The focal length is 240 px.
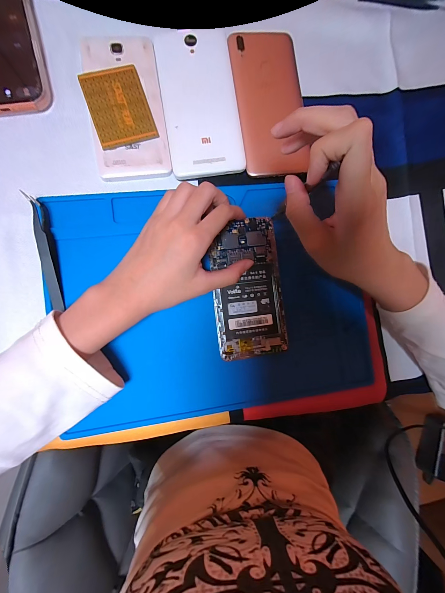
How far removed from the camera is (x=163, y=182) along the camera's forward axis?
24.4 cm

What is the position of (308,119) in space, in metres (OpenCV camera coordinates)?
(0.053, -0.110, 0.148)

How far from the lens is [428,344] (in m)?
0.22

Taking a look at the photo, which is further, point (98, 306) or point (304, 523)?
point (304, 523)

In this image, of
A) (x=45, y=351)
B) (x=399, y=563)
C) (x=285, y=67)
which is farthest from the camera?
(x=399, y=563)

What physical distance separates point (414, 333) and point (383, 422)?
1.274ft

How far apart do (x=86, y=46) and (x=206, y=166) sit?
163mm

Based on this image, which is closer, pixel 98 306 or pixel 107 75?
pixel 98 306

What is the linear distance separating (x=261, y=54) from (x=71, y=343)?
33.9 centimetres

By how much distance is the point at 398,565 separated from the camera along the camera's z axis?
400 millimetres

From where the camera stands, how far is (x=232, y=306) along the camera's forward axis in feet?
0.79

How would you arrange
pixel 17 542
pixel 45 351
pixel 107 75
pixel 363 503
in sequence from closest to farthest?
1. pixel 45 351
2. pixel 107 75
3. pixel 17 542
4. pixel 363 503

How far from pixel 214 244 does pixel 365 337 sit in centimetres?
19.4

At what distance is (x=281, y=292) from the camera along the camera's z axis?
247mm

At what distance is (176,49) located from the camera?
0.24m

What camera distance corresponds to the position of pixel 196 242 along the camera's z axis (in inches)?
7.64

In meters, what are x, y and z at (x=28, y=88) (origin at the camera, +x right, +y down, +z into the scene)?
(-0.180, -0.192, 0.220)

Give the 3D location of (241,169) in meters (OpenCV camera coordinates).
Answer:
(0.020, -0.131, 0.246)

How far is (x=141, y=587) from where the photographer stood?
0.629 ft

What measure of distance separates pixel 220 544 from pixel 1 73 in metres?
0.48

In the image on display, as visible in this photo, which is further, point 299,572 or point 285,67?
point 285,67

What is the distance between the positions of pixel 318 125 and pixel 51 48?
284 millimetres

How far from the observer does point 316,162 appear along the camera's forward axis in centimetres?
14.6
